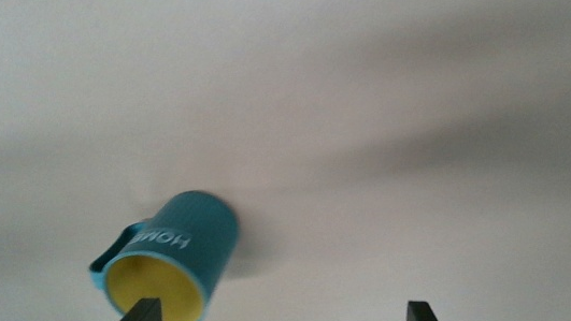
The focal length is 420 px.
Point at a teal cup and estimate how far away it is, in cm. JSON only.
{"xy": [171, 256], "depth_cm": 28.6}
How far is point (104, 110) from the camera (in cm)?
35.7
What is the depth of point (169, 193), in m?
0.38
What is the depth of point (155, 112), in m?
0.35
